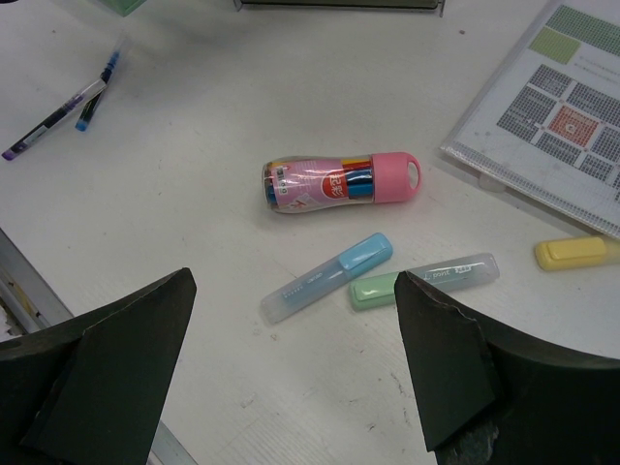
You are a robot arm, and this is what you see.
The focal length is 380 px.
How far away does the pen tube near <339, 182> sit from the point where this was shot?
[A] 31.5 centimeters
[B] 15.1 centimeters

A

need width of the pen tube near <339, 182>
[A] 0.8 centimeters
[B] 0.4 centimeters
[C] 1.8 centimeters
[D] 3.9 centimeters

D

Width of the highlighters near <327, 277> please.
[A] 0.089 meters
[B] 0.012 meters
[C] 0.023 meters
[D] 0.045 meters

C

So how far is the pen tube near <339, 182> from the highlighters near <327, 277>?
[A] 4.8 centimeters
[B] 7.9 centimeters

B

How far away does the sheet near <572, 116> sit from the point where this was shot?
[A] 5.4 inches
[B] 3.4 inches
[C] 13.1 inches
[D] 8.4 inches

C

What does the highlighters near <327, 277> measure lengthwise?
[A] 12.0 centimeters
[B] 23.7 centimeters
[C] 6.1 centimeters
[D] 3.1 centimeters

A

